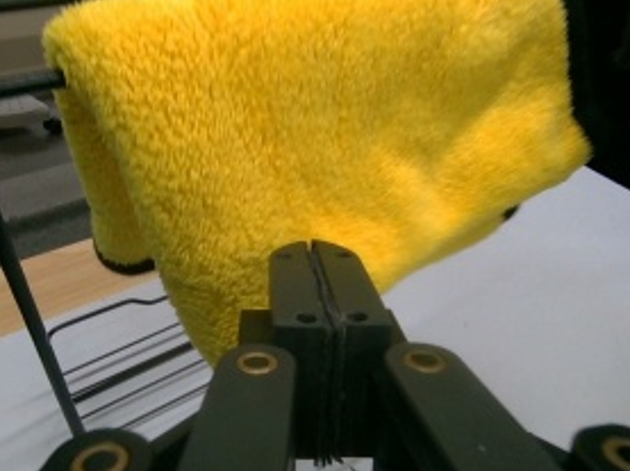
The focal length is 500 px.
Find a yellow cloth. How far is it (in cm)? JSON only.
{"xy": [335, 112], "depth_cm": 12.5}
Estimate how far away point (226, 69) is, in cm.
11.2
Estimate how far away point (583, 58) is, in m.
0.143
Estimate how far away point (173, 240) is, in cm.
11.6
